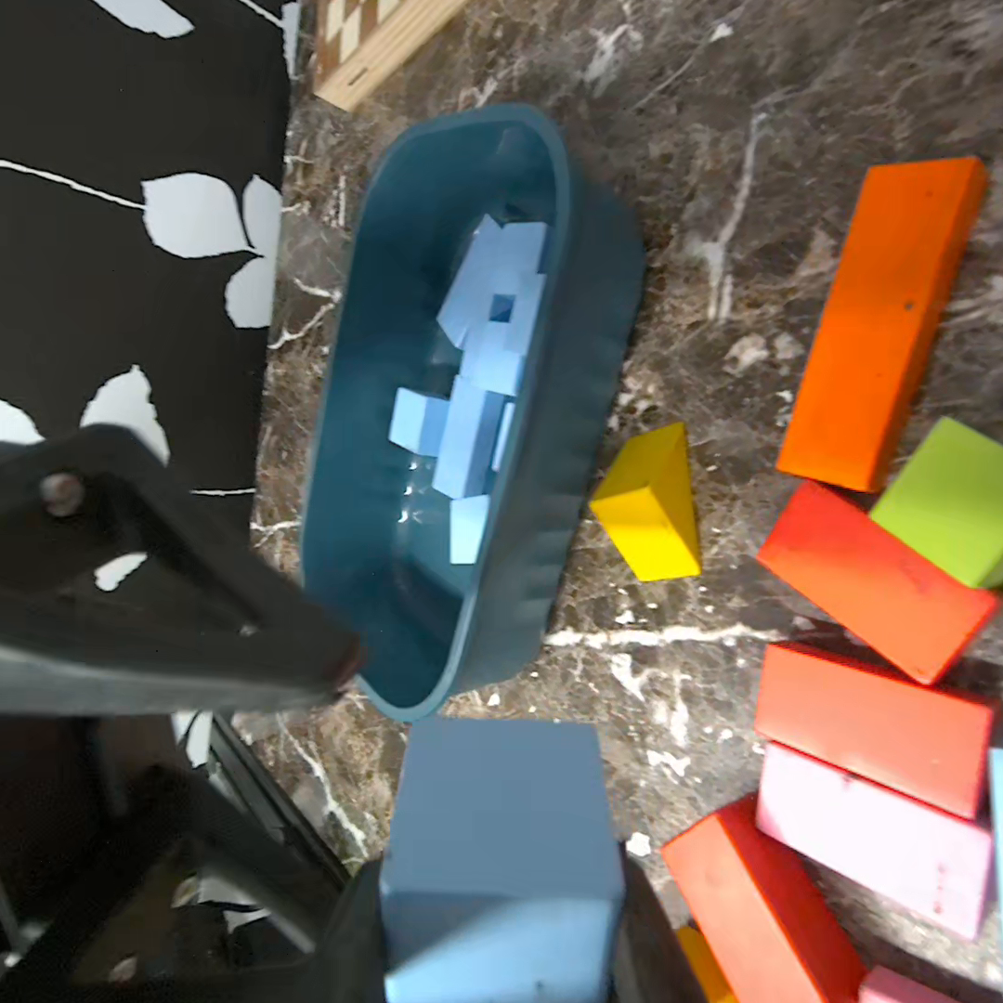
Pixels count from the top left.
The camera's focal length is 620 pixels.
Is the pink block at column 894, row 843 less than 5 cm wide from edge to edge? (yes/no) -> yes
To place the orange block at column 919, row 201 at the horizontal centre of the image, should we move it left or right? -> left
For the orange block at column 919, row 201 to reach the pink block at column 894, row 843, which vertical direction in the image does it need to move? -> down
